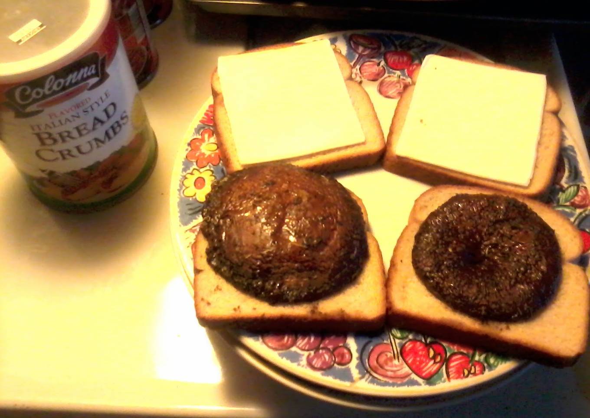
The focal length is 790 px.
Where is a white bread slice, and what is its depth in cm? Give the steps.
Pixel: (291, 317)
Opposite edges: (196, 299), (383, 301)
Span in pixels = sqrt((383 - 196)^2 + (301 - 299)^2) = 187 px
Real span ≈ 11.1 cm
Depth = focal length * real span / span in pixels = 790 * 11.1 / 187 = 46.9 cm
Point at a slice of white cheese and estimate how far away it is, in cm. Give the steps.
Pixel: (475, 119)
Opposite edges: (410, 108), (540, 131)
Span in pixels = sqrt((540 - 410)^2 + (131 - 108)^2) = 132 px
Real span ≈ 8.8 cm
Depth = focal length * real span / span in pixels = 790 * 8.8 / 132 = 52.7 cm
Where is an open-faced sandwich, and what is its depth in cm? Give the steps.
Pixel: (286, 254)
Opposite edges: (201, 226), (384, 288)
Span in pixels = sqrt((384 - 201)^2 + (288 - 226)^2) = 193 px
Real span ≈ 11.3 cm
Depth = focal length * real span / span in pixels = 790 * 11.3 / 193 = 46.3 cm
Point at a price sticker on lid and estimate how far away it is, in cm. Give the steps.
Pixel: (26, 32)
Opposite edges: (11, 40), (42, 24)
Span in pixels = sqrt((42 - 11)^2 + (40 - 24)^2) = 35 px
Real span ≈ 1.9 cm
Depth = focal length * real span / span in pixels = 790 * 1.9 / 35 = 42.9 cm
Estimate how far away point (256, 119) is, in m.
0.521
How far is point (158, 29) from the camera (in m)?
0.613
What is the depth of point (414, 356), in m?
0.463
